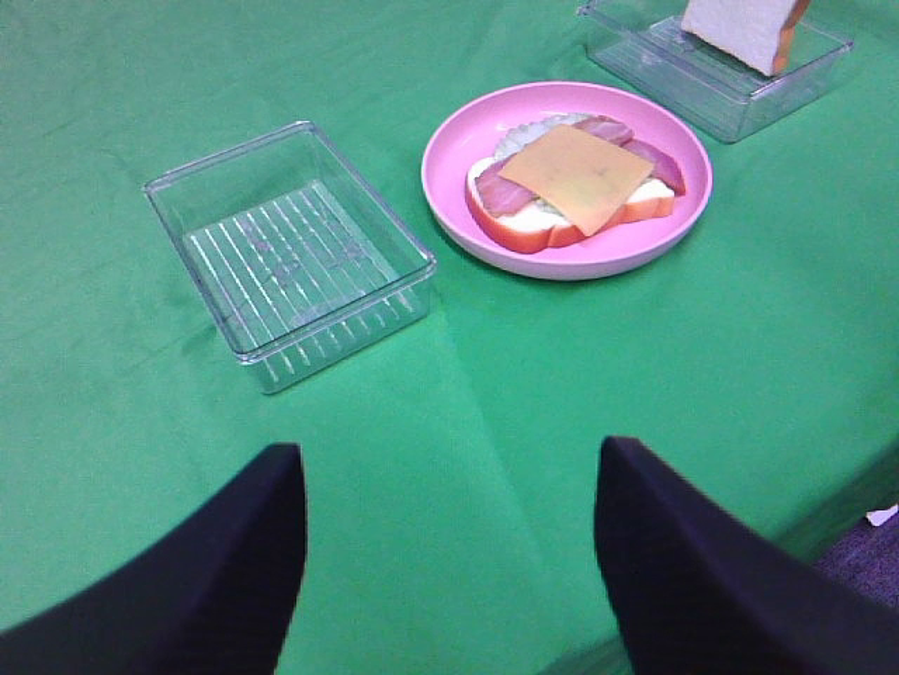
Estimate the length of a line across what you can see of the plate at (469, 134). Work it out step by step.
Real size ≈ 21.0 cm
Opposite edges: (422, 180), (711, 180)
Apparent size = 711 − 422 = 289 px
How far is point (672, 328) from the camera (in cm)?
44.9
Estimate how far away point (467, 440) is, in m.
0.404
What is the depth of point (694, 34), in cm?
66.6
